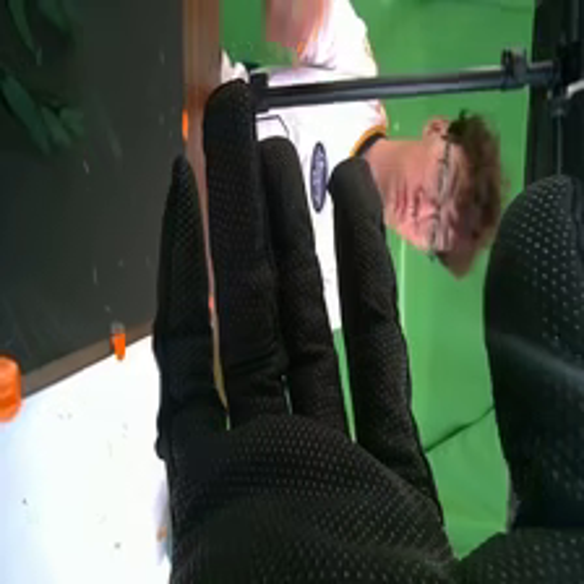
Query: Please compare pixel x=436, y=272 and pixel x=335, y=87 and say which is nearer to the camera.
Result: pixel x=335, y=87
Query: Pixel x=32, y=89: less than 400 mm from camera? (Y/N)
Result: Y
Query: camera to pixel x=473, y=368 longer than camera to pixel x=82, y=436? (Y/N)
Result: Y
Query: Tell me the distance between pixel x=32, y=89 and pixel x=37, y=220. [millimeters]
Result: 40
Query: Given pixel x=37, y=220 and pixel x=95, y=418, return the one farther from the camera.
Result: pixel x=95, y=418
